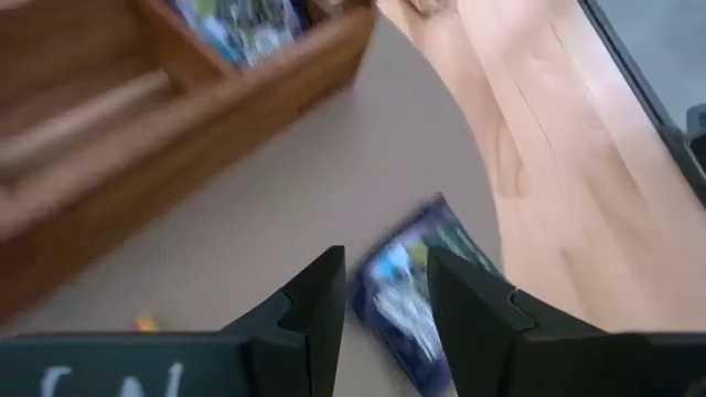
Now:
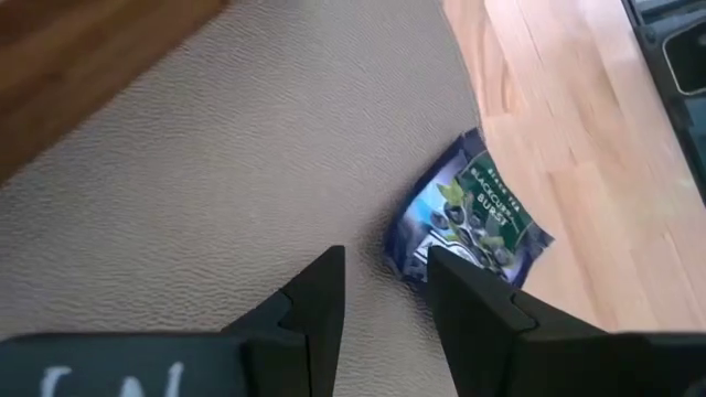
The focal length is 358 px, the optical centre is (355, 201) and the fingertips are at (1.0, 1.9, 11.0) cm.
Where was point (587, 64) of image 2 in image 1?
[606, 160]
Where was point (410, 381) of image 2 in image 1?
out of view
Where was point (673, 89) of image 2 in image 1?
[702, 180]
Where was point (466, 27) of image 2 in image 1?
[483, 127]
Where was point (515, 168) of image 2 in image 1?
[526, 242]
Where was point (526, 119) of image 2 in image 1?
[540, 203]
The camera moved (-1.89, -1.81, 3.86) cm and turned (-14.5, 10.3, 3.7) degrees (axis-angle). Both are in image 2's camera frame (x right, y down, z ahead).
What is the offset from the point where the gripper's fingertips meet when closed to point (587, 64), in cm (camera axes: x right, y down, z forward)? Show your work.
Match in image 1: (606, 160)
Lens distortion: small
With the camera's turn undone = (606, 160) rotated by (14.5, -10.3, -3.7) degrees = (527, 59)
Disparity in x = 527 - 587 = -60 px
Pixels from centre = 527 - 355 = 172 px
Depth = (focal length × move right - pixels from centre × move ahead) / disparity = (358 × (-1.89) - 172 × 3.86) / (-60) = (-676.62 - 663.92) / (-60) = -1340.54 / (-60) = 22.3 cm
Right of the camera ≈ 14.6 cm
Down from the camera ≈ -8.7 cm
From the fingertips = (right, down, depth) - fingertips = (14.6, -8.7, 22.3) - (1.0, 1.9, 11.0) = (13.6, -10.6, 11.3) cm
Between the fingers? no
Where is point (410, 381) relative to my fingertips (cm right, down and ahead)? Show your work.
Match in image 1: out of view, so can't triangulate
Depth by eye ≈ 12.3 cm
Right of the camera = (x - centre x) × depth / focal length = (410 - 355) × 12.3 / 358 = 1.9 cm
Down from the camera = (y - centre y) × depth / focal length = (381 - 201) × 12.3 / 358 = 6.2 cm
From the fingertips = (right, down, depth) - fingertips = (1.9, 6.2, 12.3) - (1.0, 1.9, 11.0) = (0.9, 4.3, 1.3) cm
Between the fingers? no
